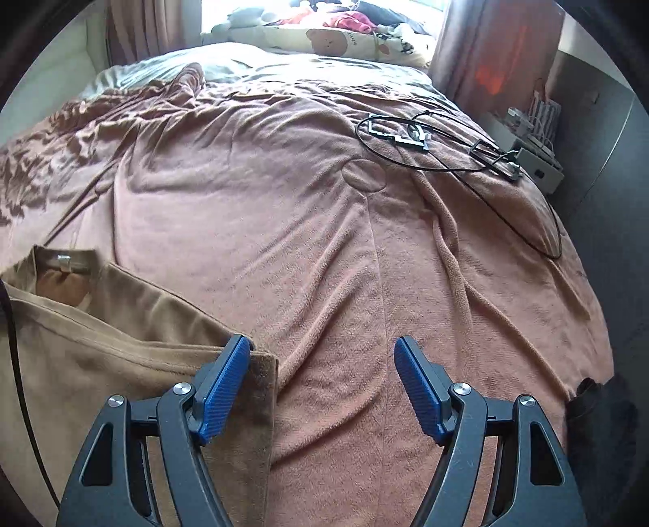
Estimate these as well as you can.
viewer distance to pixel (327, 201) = 10.6 in
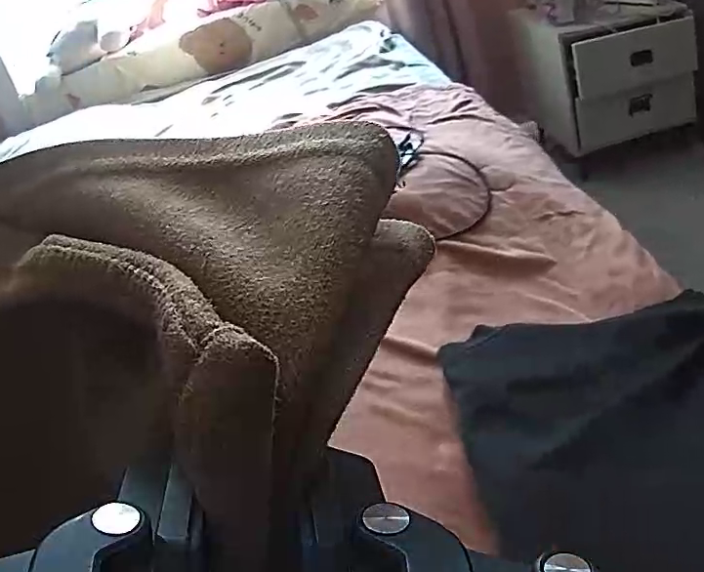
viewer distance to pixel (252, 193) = 5.0 in
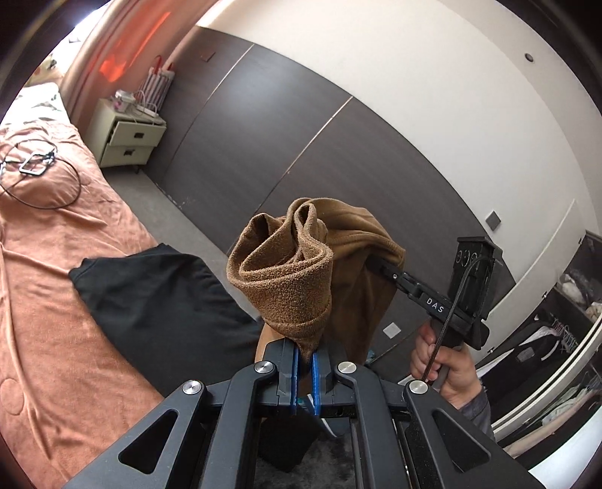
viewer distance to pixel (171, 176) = 48.7 in
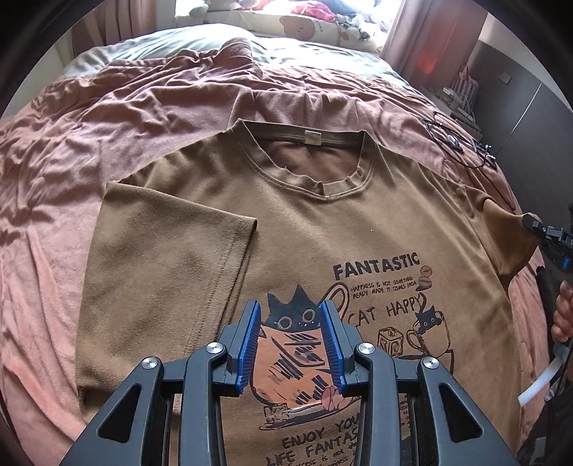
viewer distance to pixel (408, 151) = 12.5 in
